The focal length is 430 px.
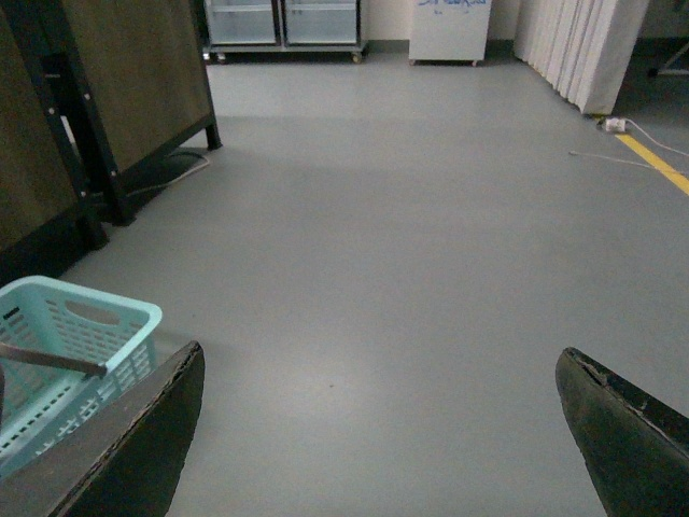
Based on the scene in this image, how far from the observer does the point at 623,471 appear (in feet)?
0.26

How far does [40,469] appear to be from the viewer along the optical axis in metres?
0.06

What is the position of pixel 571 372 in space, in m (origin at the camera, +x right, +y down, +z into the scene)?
(0.050, 0.024, 0.094)

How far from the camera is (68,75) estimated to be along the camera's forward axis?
38.56 inches

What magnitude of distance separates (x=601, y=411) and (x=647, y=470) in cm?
1.2

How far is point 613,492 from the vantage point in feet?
0.27

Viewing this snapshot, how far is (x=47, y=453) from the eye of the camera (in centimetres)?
6.4

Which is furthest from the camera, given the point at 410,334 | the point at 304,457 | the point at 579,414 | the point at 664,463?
the point at 410,334

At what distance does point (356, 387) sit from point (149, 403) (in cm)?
69.0

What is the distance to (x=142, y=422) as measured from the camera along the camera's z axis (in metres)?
0.07

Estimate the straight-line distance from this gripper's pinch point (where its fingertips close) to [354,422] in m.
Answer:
0.63

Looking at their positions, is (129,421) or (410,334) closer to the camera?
(129,421)

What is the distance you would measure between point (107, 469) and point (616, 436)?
0.09 metres

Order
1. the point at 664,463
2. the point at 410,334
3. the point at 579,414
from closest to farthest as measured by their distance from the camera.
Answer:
the point at 664,463 → the point at 579,414 → the point at 410,334

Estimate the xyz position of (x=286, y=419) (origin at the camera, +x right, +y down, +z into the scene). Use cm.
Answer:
(-9.3, 25.1, 68.7)

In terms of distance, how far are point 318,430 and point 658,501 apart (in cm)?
64.4

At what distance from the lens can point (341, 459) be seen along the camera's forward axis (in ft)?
2.06

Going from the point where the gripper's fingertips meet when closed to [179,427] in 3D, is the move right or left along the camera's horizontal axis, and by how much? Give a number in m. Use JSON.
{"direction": "left", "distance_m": 0.041}

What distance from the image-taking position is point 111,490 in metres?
0.07

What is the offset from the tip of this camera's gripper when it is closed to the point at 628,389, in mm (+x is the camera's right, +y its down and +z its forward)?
(47, 2, -18)

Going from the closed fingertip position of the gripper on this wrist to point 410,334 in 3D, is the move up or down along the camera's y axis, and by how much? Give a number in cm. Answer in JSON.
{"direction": "down", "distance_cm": 11.7}

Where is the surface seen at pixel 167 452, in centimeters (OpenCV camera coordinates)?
(-3.4, 3.6, 8.1)

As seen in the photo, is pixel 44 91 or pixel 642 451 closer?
pixel 642 451

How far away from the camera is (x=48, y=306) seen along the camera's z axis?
69.9 centimetres

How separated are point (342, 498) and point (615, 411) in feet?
1.93

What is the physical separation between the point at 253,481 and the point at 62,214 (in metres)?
0.77

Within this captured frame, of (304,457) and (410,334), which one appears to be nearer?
(304,457)
